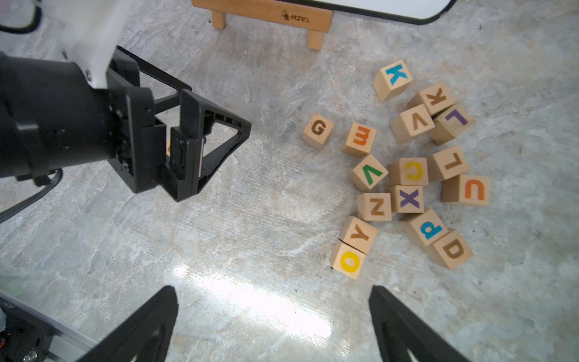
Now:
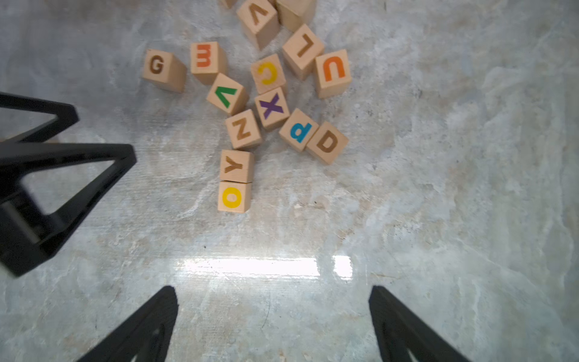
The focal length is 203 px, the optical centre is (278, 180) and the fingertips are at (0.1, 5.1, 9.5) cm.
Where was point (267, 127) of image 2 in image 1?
[398, 213]
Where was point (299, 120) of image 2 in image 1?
[432, 220]
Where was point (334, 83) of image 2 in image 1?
[471, 201]
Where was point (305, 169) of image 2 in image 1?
[412, 257]
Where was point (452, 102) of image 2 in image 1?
[568, 253]
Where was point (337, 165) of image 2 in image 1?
[444, 266]
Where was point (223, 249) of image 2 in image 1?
[313, 300]
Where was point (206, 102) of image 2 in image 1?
[338, 166]
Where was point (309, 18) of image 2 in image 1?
[454, 138]
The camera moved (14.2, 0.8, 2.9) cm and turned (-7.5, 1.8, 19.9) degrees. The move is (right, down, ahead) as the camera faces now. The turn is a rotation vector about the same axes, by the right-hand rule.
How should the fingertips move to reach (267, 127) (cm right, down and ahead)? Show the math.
In image 1: (398, 213)
Lens distortion: small
Corrected for the turn = (398, 213) rotated by (7.5, -1.8, -19.9) degrees = (389, 146)
Parallax in x = 389 - 267 = 122 px
Pixels from centre = 389 - 278 = 111 px
Depth = (focal length * move right - pixels from centre * move ahead) / parallax = (203 * 14.2 - 111 * 2.9) / 122 = (2882.6 - 321.9) / 122 = 2560.7 / 122 = 21.0 cm
Right of the camera ~ -1.2 cm
Down from the camera ~ -5.2 cm
Offset = (right, down, depth) - fingertips = (-1.2, -5.2, 21.0) - (0.1, 5.1, 9.5) = (-1.3, -10.3, 11.5) cm
Between the fingers? no
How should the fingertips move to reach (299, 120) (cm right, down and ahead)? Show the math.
In image 1: (432, 220)
Lens distortion: small
Corrected for the turn = (432, 220) rotated by (7.5, -1.8, -19.9) degrees = (422, 141)
Parallax in x = 422 - 299 = 123 px
Pixels from centre = 422 - 278 = 144 px
Depth = (focal length * move right - pixels from centre * move ahead) / parallax = (203 * 14.2 - 144 * 2.9) / 123 = (2882.6 - 417.6) / 123 = 2465 / 123 = 20.0 cm
Right of the camera ~ 2.1 cm
Down from the camera ~ -5.5 cm
Offset = (right, down, depth) - fingertips = (2.1, -5.5, 20.0) - (0.1, 5.1, 9.5) = (2.0, -10.6, 10.5) cm
Between the fingers? no
